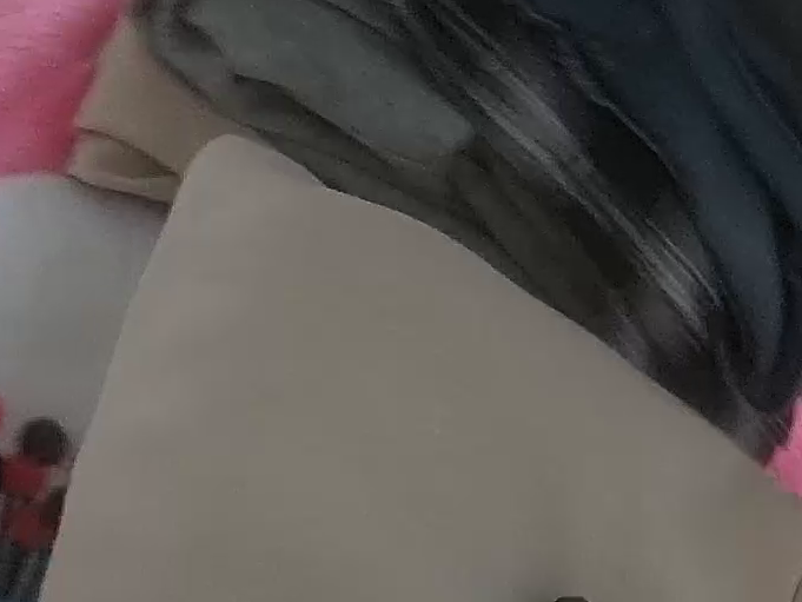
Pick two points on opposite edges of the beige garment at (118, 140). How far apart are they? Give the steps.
Real size: about 3.5 cm
Endpoints: (83, 180), (175, 77)
Size in pixels = sqrt((175 - 83)^2 + (180 - 77)^2) = 138 px
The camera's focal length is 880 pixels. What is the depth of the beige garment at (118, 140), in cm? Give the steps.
Depth = focal length * real size / size in pixels = 880 * 3.5 / 138 = 22.3 cm
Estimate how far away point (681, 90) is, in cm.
17.9
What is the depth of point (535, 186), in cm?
19.8
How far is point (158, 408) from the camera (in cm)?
11.4
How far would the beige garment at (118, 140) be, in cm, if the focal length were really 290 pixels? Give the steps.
Depth = focal length * real size / size in pixels = 290 * 3.5 / 138 = 7.4 cm
